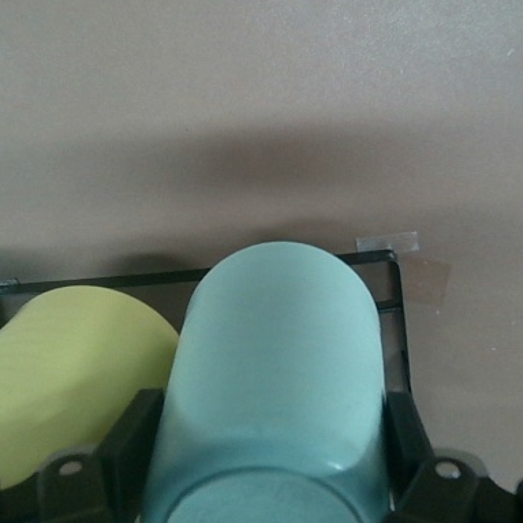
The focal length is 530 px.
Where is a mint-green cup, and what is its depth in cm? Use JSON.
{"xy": [269, 400], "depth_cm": 11.7}
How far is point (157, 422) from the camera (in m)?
0.148
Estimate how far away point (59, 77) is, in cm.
24.9
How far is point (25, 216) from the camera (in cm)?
26.7
